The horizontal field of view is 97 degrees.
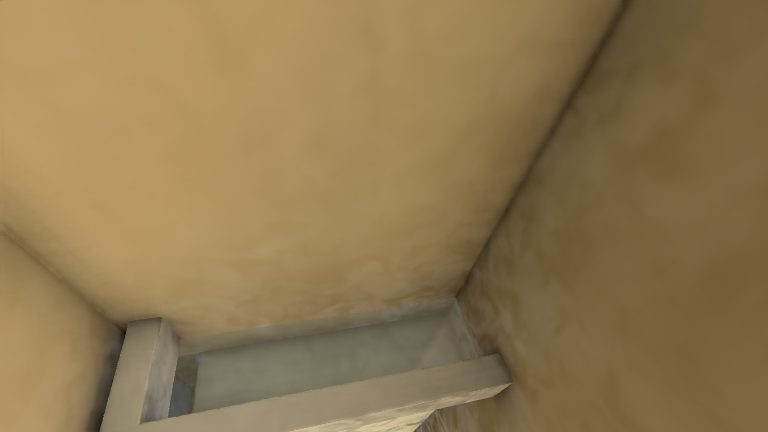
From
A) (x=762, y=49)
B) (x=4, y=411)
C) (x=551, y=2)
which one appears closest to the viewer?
(x=762, y=49)

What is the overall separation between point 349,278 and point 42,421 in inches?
8.33

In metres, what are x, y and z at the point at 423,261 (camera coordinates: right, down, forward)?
(0.036, 0.042, 0.313)

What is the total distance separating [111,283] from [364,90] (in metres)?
0.227

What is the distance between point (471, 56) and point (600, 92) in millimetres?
74

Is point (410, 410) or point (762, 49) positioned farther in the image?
point (410, 410)

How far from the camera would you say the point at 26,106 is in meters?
0.143

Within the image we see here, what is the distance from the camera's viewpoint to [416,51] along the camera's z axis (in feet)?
0.527

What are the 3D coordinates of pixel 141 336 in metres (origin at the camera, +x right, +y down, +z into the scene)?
(-0.198, 0.098, 0.279)

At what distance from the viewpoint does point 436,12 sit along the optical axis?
14.9cm

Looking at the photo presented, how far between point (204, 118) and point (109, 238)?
0.112 metres

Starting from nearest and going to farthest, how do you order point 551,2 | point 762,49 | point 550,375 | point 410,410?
point 762,49 < point 551,2 < point 550,375 < point 410,410

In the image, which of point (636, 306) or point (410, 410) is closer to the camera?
point (636, 306)

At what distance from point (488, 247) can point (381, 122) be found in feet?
0.572

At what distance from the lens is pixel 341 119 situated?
0.591 feet

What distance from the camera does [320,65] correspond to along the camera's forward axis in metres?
0.156

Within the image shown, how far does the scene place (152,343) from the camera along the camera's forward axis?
27.6cm

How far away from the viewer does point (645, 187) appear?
0.531 feet

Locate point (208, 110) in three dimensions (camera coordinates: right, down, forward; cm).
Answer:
(-8.3, -5.0, 16.1)

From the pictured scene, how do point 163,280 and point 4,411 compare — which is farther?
point 163,280

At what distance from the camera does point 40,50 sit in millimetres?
130

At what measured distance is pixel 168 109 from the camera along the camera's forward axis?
15.7 centimetres

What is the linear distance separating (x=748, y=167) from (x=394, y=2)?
14.8cm
